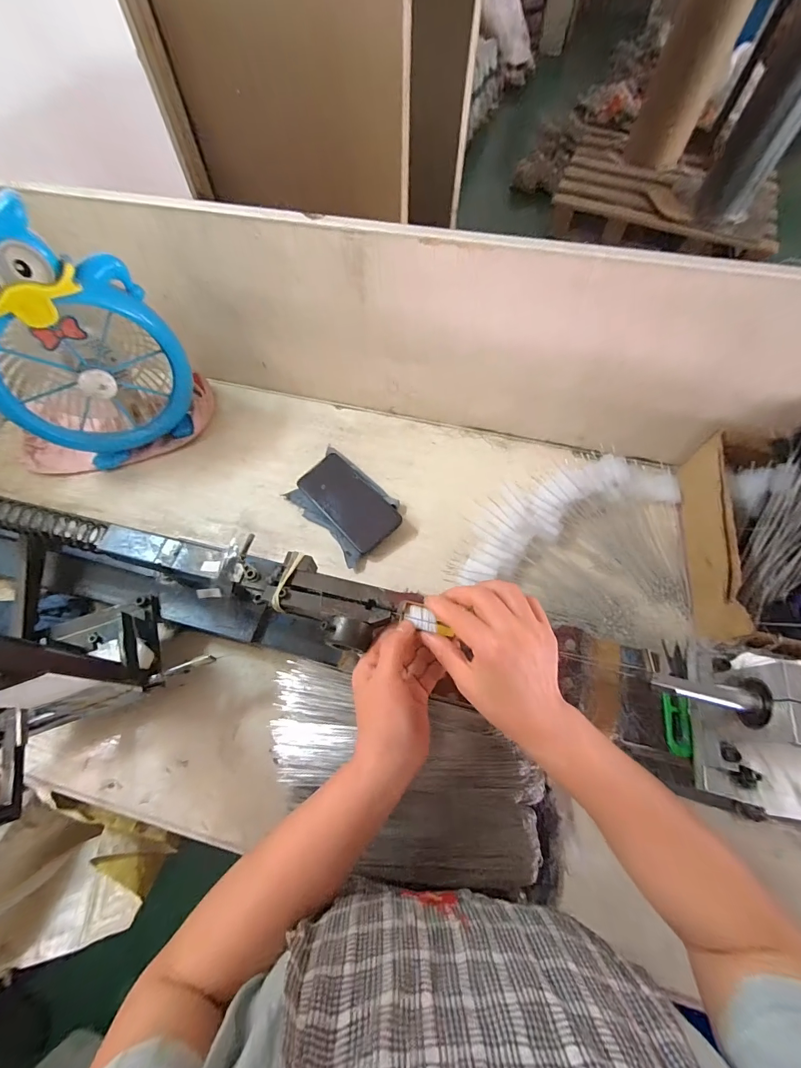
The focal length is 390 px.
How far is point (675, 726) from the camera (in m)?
0.401
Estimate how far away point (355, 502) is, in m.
0.561
